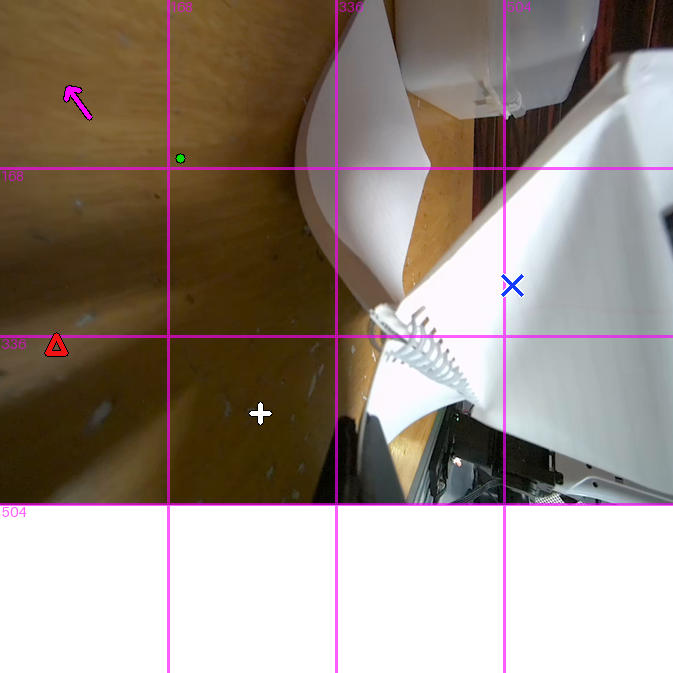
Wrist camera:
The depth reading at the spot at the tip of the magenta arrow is 7.3 centimeters.
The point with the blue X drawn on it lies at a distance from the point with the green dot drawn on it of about 11.4 centimeters.
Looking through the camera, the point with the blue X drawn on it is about 10.0 centimeters away.
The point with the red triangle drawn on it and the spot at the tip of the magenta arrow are 5.6 centimeters apart.
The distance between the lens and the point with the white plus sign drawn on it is 13.2 centimeters.
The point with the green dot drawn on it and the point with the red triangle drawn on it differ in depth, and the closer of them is the point with the red triangle drawn on it.
